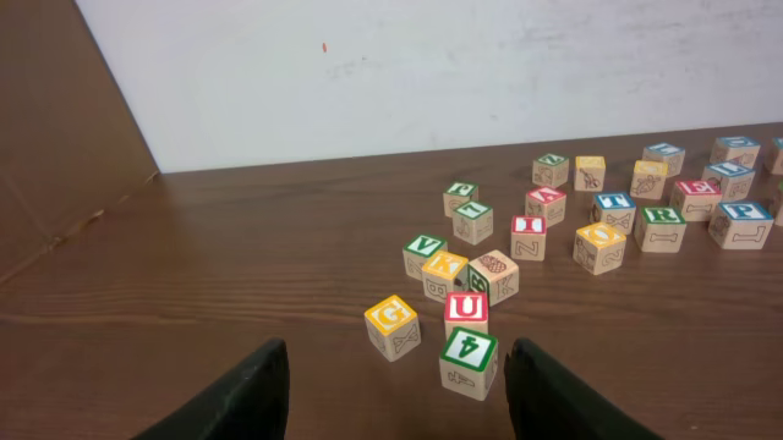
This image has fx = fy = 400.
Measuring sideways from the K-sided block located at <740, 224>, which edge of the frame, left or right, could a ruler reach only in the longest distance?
Left.
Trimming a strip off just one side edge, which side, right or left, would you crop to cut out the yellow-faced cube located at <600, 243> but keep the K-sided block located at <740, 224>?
Left.
